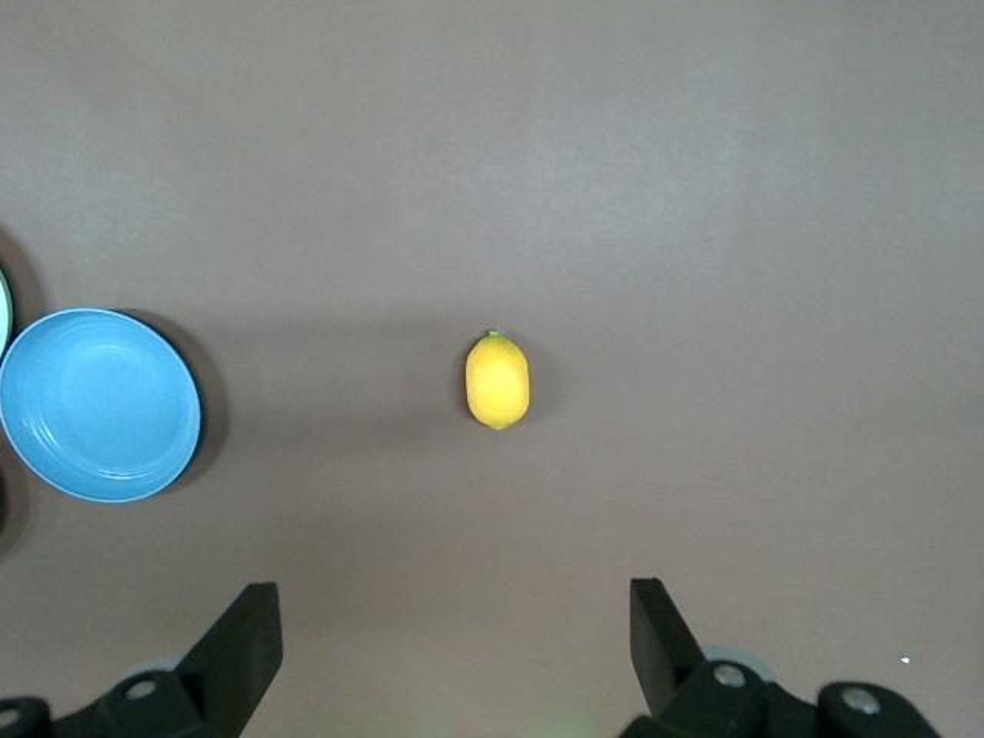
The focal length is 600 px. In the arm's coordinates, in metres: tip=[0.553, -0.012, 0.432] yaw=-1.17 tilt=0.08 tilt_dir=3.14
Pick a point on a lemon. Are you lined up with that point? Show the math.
Lemon: at (497, 372)
Going straight down, the gripper lands at: (492, 357)
Error right in the image ≈ 0.004 m
Error up in the image ≈ -0.014 m
Image right, in the arm's axes = (cos(yaw), sin(yaw)) = (cos(-1.17), sin(-1.17)) = (0.390, -0.921)
Image up, in the arm's axes = (-sin(yaw), cos(yaw)) = (0.921, 0.390)
Move = error right × image right + error up × image up = 0.004 × (0.390, -0.921) + (-0.014) × (0.921, 0.390) = (-0.011, -0.009) m
New position = tip + move = (0.553, -0.012) + (-0.011, -0.009) = (0.542, -0.021) m
Distance to move = √((-0.011)² + (-0.009)²) = 0.014 m
Lined up (within 0.02 m)? 0.014 < 0.02, so yes
